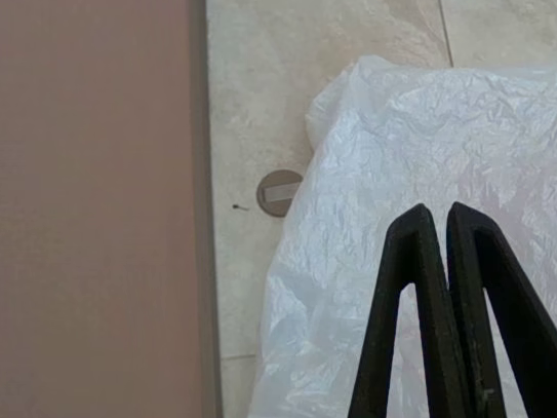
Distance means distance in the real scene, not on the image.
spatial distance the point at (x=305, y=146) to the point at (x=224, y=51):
0.171 m
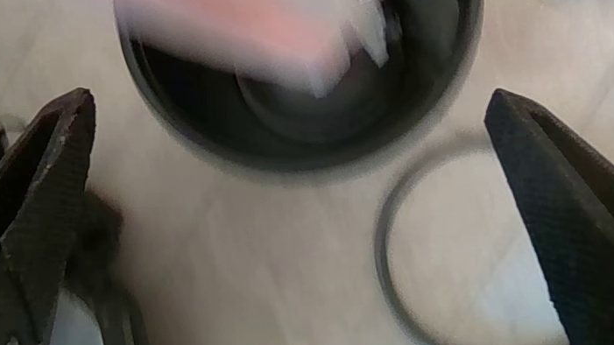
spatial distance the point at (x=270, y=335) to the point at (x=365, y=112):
0.279 m
